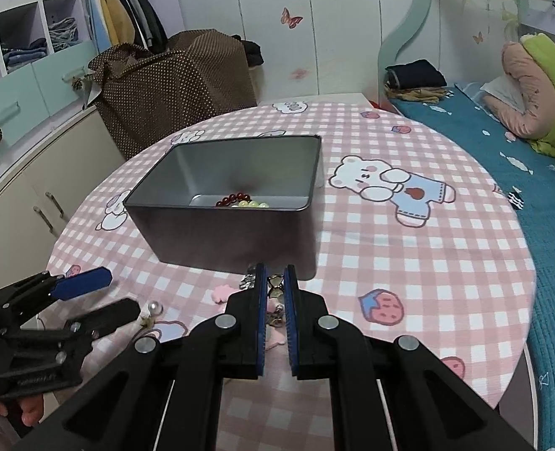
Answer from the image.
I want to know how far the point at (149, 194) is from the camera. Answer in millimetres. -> Around 204mm.
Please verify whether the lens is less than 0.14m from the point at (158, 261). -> no
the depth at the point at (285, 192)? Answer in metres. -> I'd say 0.253m.
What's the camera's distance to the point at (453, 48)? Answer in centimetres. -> The camera is 102.9cm from the point at (453, 48).
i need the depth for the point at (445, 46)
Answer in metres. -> That's 1.041m.
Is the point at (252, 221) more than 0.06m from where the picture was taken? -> yes
